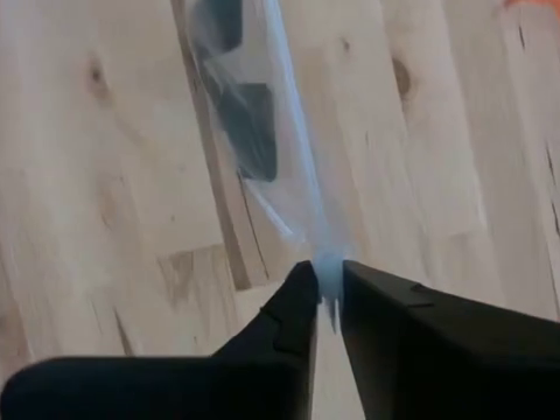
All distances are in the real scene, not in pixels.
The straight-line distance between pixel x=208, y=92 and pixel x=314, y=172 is 80 millimeters.
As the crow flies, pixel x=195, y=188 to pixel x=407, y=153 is 138 millimeters.
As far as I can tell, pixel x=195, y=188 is 227 millimeters from the camera.
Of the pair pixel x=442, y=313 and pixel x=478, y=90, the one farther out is pixel x=478, y=90.
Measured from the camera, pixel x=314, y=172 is 237 millimeters away.
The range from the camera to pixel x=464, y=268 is 253 millimeters.
